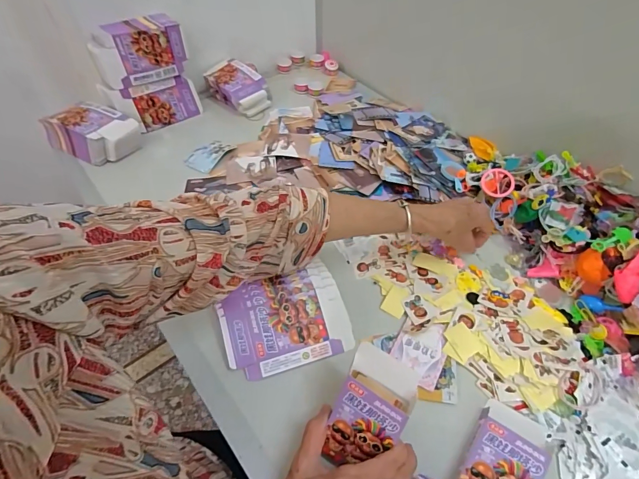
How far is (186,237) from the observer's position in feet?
0.950

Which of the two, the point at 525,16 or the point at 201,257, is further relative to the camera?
the point at 525,16

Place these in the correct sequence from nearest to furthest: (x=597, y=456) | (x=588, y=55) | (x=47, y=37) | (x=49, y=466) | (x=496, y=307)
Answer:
1. (x=49, y=466)
2. (x=597, y=456)
3. (x=496, y=307)
4. (x=588, y=55)
5. (x=47, y=37)

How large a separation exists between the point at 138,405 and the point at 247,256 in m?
0.152

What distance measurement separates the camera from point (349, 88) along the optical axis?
83.2 centimetres

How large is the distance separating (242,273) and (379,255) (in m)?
0.233

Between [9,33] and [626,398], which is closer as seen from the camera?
[626,398]

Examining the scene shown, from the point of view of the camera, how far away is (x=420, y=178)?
0.591 meters

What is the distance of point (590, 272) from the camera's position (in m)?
0.453

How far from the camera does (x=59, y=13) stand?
2.479 feet

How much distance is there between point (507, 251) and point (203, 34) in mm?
750

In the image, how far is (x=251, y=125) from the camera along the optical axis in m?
0.756

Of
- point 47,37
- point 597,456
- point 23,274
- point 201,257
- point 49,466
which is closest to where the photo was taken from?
point 23,274

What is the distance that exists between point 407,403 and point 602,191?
435 mm

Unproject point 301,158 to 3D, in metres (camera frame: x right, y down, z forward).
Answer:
(-0.031, -0.146, 0.654)

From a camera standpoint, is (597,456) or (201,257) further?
(597,456)

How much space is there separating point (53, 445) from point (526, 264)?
1.819ft

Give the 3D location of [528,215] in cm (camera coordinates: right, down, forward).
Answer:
(30.9, -3.5, 51.3)

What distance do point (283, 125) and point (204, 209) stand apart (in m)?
0.451

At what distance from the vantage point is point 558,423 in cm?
38.1

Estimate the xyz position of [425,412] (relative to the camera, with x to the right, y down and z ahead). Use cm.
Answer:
(11.9, 19.3, 39.5)

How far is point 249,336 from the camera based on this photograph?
0.436 metres

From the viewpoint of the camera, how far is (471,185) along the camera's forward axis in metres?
0.585
